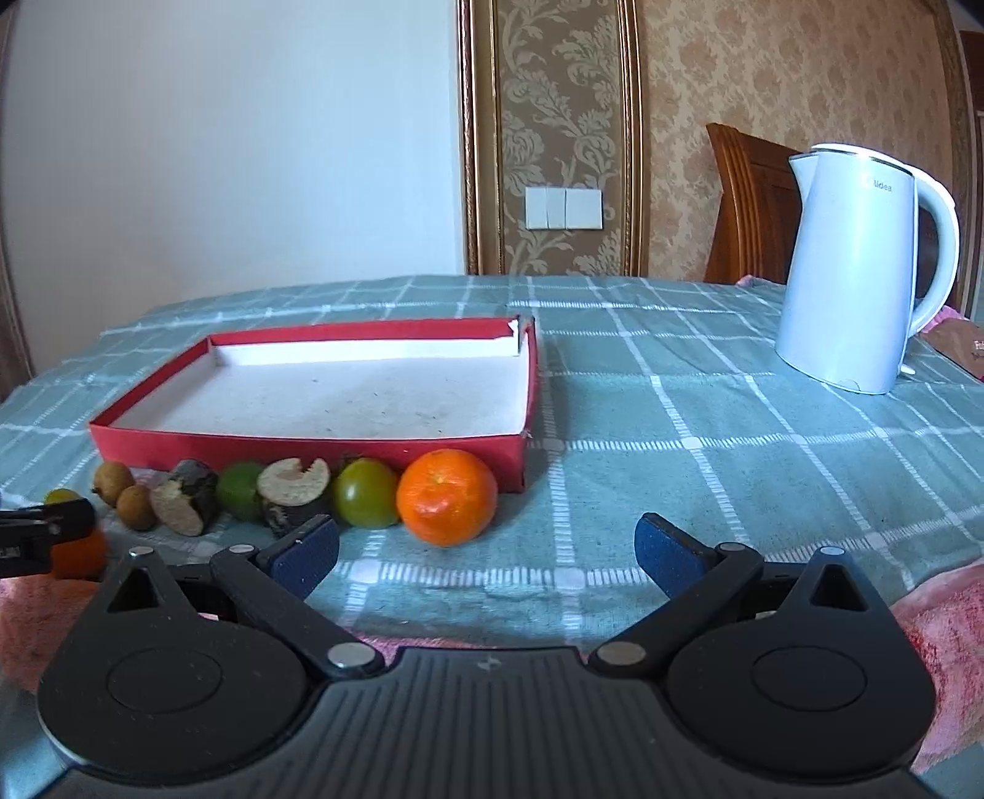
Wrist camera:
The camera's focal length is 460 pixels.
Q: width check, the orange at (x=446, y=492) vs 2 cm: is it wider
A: Yes.
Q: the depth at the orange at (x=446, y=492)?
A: The camera is 19.2 cm from the orange at (x=446, y=492).
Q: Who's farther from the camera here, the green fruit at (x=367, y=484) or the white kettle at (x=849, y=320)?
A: The white kettle is further away.
